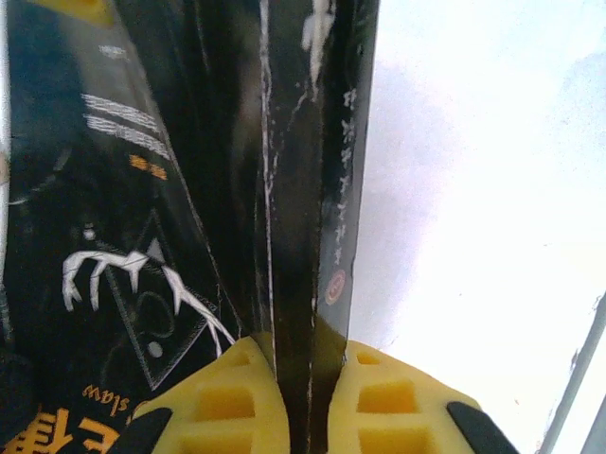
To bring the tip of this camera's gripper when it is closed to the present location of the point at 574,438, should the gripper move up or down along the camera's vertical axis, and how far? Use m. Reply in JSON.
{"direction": "down", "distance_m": 0.043}

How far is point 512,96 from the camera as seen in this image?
0.447 ft

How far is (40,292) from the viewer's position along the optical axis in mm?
137

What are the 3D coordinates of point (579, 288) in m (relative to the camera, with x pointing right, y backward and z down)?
(0.100, -0.134, 0.023)

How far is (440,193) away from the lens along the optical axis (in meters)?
0.140

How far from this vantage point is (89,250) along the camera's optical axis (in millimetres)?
133

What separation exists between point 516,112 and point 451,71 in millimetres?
28

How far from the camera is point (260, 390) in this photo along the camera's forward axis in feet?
0.229

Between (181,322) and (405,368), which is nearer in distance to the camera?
(405,368)

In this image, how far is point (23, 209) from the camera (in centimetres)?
13.2

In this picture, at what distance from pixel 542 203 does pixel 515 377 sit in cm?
6.5

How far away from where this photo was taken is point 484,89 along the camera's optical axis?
138 millimetres

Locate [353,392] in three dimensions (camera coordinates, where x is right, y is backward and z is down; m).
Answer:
(0.009, -0.068, 0.031)

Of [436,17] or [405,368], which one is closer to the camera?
[405,368]

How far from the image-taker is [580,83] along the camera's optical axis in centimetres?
13.2

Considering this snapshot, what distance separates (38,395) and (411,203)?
0.530 ft

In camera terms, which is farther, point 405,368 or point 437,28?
point 437,28

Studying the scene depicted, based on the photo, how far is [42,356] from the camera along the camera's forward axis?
0.461 ft

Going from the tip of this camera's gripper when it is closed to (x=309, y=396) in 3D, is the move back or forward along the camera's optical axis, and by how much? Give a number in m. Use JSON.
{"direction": "back", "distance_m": 0.026}

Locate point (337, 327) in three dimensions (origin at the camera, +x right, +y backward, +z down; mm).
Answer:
(6, -69, 19)

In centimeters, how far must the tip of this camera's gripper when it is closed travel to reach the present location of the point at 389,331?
6.0

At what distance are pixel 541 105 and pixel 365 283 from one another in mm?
92

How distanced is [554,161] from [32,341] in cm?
20.6

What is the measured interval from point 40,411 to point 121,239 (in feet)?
0.258

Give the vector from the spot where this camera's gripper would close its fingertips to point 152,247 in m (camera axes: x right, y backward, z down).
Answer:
(-0.055, -0.037, -0.027)
